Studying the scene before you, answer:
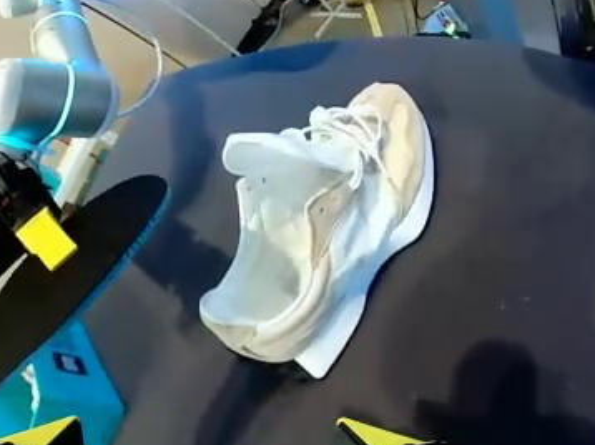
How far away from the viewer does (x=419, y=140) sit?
291 millimetres

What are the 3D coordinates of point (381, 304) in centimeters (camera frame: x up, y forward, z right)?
(-6.8, 29.6, 7.5)

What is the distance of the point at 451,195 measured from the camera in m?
0.30

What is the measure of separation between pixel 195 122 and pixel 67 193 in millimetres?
1264

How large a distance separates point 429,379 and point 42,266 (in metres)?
0.28

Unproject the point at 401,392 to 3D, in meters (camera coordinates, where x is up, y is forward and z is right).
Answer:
(-0.128, 0.250, 0.090)

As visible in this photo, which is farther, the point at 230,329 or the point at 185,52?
the point at 185,52

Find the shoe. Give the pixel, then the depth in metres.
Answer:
(321,243), 0.239 metres

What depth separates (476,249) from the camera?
0.879 ft

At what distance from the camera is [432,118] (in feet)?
1.13

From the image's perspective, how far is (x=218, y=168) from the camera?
528mm

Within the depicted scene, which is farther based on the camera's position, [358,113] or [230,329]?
[358,113]

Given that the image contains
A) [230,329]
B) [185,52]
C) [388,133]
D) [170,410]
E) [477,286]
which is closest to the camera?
[230,329]

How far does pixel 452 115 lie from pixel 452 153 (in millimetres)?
49

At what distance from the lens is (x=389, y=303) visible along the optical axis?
11.49 inches

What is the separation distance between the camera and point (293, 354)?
26.7 centimetres

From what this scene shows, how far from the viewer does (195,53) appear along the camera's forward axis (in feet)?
6.85

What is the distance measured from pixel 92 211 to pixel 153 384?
1.028 ft
